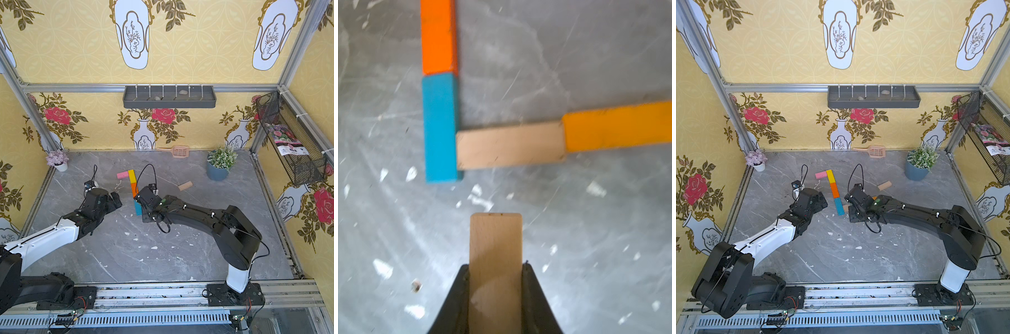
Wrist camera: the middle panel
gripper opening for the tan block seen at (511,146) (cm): 3.1
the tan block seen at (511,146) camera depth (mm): 155
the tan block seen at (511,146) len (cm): 9.0
